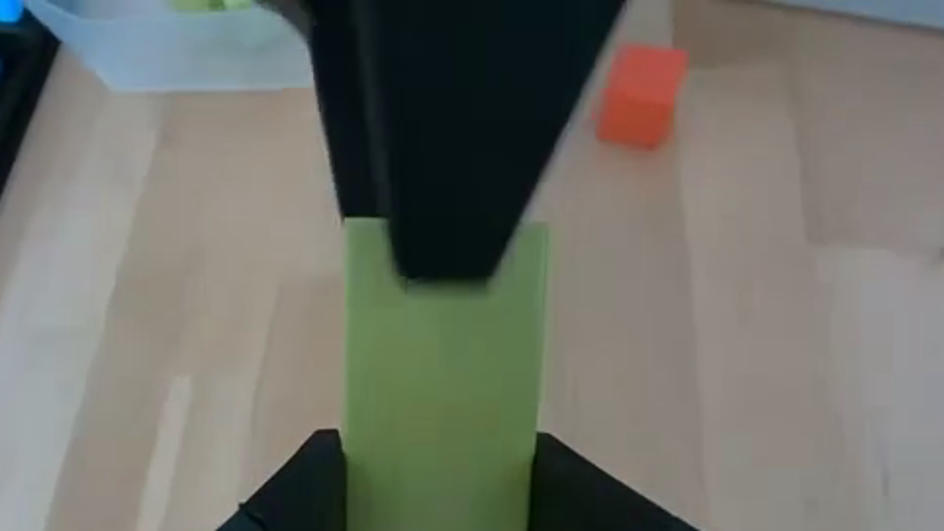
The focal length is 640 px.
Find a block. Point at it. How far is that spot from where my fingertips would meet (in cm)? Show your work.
Where the fingertips would meet: at (440, 463), depth ≈ 11.0 cm
Block: at (647, 71), depth ≈ 27.4 cm
Forward = object depth - fingertip depth = 27.4 - 11.0 = 16.4 cm
Right of the fingertips ≈ 10.6 cm
Down from the fingertips ≈ -14.2 cm
Distance = √(forward² + right² + down²) = √(16.4² + 10.6² + (-14.2)²) = 24.1 cm
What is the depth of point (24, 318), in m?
0.345
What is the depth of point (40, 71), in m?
0.415
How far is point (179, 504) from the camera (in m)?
0.282
